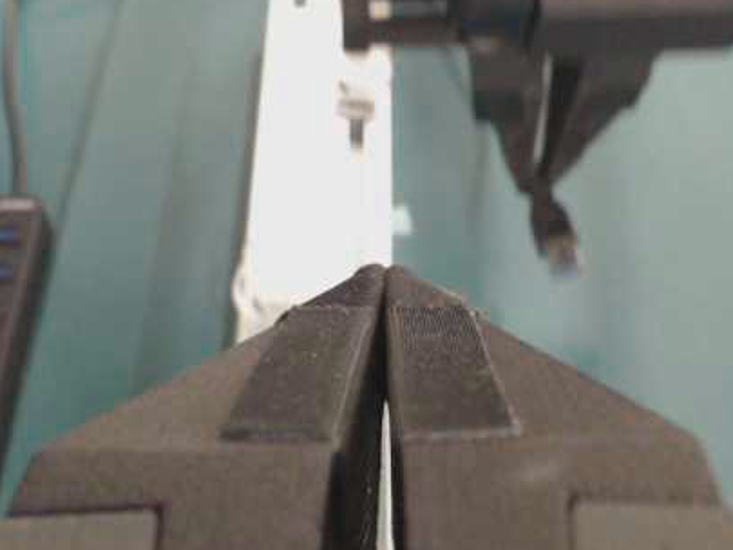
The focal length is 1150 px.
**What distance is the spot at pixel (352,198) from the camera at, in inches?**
20.0 inches

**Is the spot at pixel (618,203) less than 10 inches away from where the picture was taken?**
no

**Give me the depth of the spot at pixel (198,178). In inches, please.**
21.3 inches

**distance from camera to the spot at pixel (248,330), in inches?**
17.4 inches

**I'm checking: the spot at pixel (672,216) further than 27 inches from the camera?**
no

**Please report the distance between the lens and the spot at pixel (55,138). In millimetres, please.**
558 millimetres

